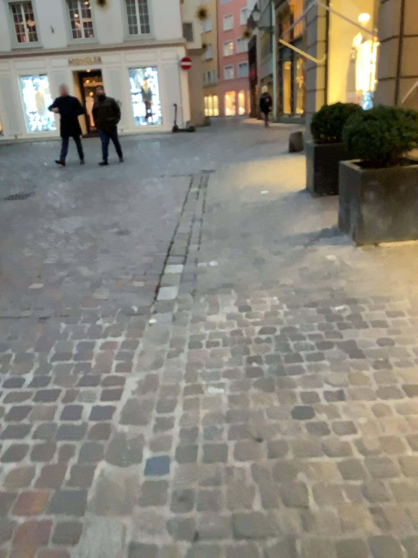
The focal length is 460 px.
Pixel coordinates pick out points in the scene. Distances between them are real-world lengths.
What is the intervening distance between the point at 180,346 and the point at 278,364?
55 cm

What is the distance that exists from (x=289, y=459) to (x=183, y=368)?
0.78m

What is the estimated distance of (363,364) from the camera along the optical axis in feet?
7.05

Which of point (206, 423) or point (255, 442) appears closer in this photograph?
point (255, 442)

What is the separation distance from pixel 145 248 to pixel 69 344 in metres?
1.70

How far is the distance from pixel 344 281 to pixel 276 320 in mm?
724

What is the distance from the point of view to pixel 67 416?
1.94 meters

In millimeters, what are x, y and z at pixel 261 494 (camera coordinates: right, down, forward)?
(175, 728, 1505)

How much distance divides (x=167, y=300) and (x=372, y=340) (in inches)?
51.9

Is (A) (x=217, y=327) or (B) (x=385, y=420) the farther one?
(A) (x=217, y=327)

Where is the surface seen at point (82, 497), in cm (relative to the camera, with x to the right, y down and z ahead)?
(-42, 75, 154)

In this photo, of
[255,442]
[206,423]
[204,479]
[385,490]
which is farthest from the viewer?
[206,423]

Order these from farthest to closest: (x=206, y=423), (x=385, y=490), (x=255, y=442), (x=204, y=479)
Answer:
1. (x=206, y=423)
2. (x=255, y=442)
3. (x=204, y=479)
4. (x=385, y=490)

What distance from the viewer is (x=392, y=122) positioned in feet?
11.6

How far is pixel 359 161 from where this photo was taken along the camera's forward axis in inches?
147

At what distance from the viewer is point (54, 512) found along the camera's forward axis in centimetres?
148

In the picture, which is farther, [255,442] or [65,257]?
[65,257]

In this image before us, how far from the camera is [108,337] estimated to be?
259 cm

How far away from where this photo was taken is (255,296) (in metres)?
2.98

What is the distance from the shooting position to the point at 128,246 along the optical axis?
13.7 ft

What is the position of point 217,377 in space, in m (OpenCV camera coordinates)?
(0.05, 0.49, 2.16)

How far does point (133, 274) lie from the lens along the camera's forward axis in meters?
3.50

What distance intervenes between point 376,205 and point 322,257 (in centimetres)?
62
